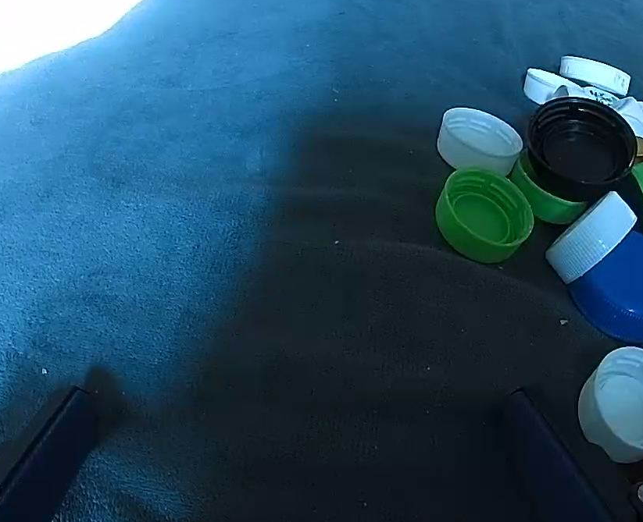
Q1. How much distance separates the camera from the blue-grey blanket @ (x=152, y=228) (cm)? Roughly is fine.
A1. I'd say 14 cm.

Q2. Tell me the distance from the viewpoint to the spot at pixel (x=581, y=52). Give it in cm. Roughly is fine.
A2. 25 cm from the camera.

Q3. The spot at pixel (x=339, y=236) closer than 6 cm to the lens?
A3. no

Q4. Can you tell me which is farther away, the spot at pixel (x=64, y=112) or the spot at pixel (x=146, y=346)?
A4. The more distant is the spot at pixel (x=64, y=112).

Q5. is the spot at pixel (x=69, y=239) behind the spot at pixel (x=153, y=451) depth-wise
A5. yes

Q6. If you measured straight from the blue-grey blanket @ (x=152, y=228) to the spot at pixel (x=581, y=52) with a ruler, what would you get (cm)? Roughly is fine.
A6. It comes to 27 cm.

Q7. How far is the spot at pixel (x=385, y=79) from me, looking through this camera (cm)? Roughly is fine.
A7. The depth is 20 cm.

